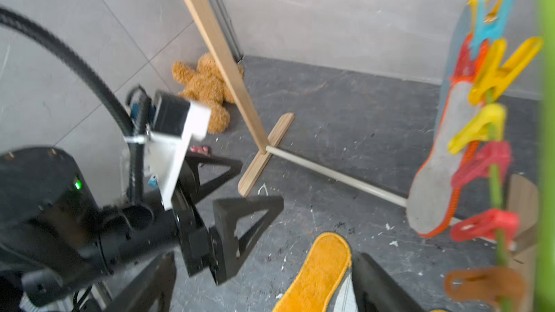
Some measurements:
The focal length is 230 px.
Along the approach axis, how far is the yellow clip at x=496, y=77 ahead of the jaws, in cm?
11.5
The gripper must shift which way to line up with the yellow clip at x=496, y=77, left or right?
right
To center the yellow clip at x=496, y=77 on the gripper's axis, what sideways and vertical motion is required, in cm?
right 17.5, up 4.3
